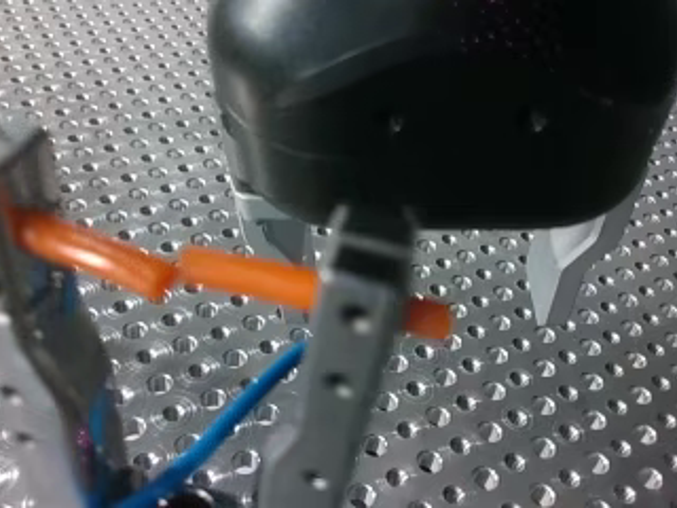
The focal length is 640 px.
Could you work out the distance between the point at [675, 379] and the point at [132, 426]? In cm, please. 21.9 cm
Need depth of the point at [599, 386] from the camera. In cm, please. 26.2 cm
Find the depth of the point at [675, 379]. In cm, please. 26.8 cm
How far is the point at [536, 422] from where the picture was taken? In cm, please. 24.2 cm
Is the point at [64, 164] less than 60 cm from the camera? yes
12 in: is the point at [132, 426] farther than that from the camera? no
